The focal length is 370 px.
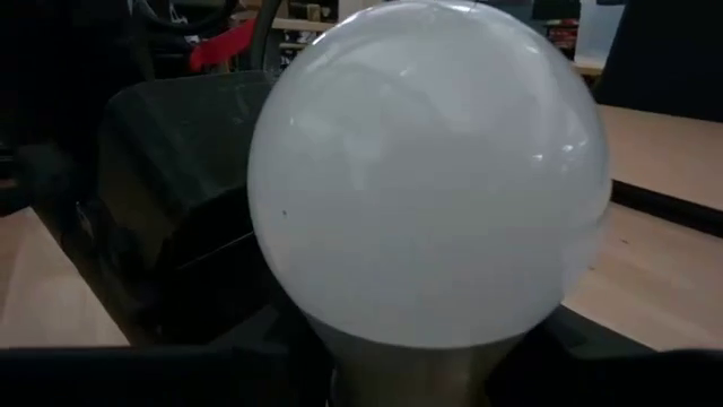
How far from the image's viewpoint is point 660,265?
0.940 ft

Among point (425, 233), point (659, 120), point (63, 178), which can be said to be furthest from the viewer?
point (659, 120)

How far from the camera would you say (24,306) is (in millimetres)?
228

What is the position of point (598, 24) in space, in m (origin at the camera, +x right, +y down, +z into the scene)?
(0.931, -0.721, 1.455)

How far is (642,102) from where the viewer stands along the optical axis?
111.6 centimetres

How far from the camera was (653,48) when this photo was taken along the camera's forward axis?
110.5cm

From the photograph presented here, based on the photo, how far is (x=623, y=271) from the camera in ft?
0.911

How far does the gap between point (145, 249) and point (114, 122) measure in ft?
0.099

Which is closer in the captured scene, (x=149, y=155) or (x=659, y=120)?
(x=149, y=155)

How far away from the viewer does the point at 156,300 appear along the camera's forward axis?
0.104 m

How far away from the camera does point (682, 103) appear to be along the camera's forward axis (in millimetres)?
1027

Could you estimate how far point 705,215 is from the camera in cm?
34.6

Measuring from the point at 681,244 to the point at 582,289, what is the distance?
0.141 meters

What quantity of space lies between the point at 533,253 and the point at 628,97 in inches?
55.08

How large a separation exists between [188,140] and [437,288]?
6.2cm

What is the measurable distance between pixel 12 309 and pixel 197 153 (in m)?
0.246

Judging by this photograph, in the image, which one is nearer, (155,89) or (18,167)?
(155,89)

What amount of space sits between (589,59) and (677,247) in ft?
5.014

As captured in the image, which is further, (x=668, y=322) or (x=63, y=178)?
(x=668, y=322)

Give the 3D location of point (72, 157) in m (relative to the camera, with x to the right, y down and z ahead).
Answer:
(-0.098, -0.016, 0.122)

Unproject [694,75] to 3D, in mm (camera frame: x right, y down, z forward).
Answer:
(915, -360, 1013)

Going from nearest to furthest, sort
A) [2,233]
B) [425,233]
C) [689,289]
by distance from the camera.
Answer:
[425,233], [689,289], [2,233]

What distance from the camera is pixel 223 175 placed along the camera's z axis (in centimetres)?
7.9
